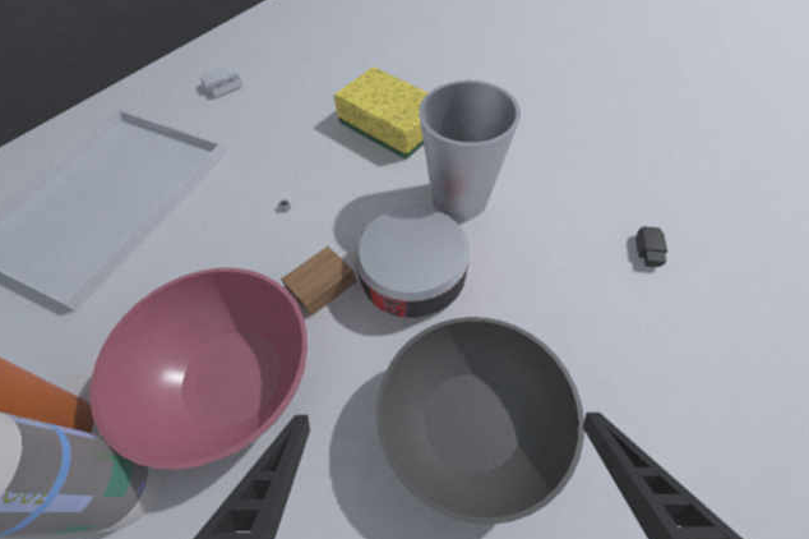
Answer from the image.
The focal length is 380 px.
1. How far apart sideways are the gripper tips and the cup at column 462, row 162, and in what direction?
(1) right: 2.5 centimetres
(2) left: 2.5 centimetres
(1) right: 2.5 centimetres
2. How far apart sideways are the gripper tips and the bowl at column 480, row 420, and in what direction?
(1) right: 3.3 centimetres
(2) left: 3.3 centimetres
(1) right: 3.3 centimetres
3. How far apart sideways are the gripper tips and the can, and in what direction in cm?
left: 1.0 centimetres
